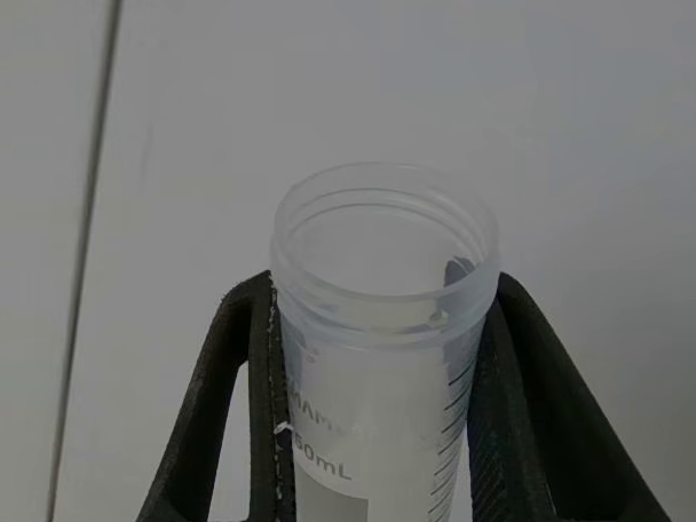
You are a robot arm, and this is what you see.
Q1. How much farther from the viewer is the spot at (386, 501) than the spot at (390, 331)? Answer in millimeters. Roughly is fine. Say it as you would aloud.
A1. Twenty-four millimetres

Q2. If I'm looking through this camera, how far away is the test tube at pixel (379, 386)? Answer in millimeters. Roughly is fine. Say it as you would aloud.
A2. One hundred forty-one millimetres

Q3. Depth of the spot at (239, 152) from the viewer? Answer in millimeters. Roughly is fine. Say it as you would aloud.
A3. Two hundred eighty-four millimetres

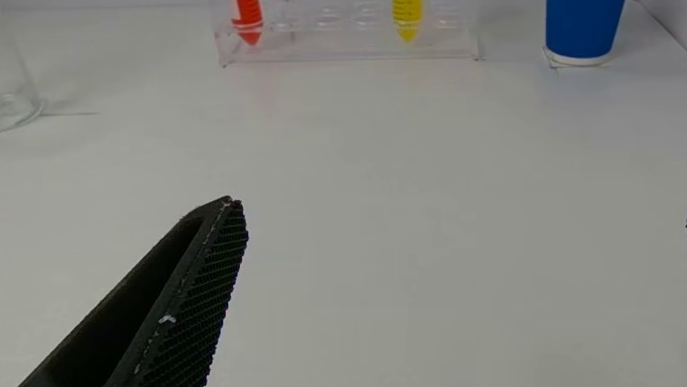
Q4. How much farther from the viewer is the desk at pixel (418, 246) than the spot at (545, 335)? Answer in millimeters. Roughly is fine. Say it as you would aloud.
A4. Sixty-four millimetres

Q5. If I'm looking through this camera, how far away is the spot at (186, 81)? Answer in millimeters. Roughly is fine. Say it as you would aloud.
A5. Five hundred forty millimetres

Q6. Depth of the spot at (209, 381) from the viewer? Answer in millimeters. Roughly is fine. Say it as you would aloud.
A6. Two hundred sixty-two millimetres

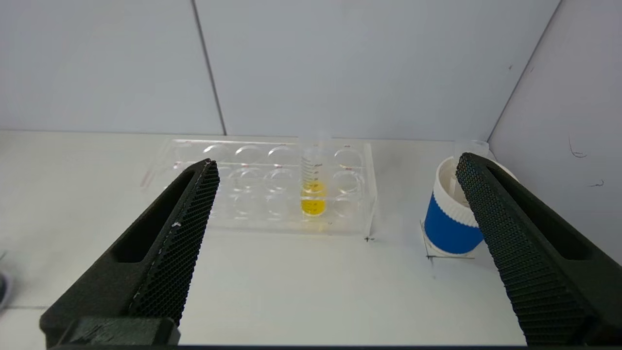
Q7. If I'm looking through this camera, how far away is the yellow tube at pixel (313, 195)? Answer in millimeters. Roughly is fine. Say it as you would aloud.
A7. Three hundred twenty-five millimetres

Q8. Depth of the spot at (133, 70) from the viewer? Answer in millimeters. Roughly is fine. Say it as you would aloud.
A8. Four hundred eleven millimetres

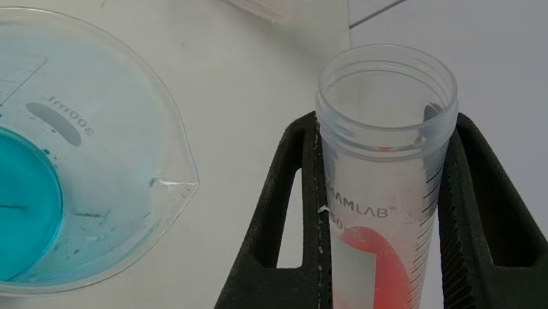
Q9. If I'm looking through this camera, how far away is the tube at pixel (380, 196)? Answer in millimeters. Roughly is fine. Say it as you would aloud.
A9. One hundred ten millimetres

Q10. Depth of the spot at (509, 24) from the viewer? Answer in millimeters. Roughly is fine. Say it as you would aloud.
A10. Three hundred sixteen millimetres

